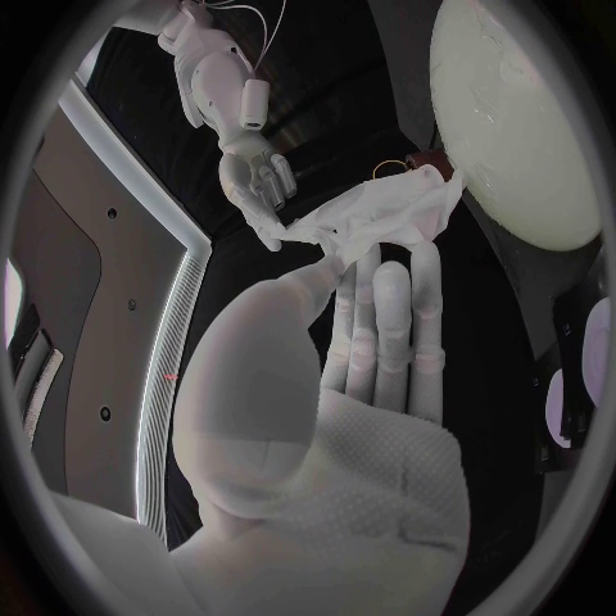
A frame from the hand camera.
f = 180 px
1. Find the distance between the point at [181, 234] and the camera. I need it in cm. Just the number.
113.0
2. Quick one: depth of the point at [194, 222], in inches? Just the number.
49.0
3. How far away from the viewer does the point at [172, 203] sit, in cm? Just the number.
104.6
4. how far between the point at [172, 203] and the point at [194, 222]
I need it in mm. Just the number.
239
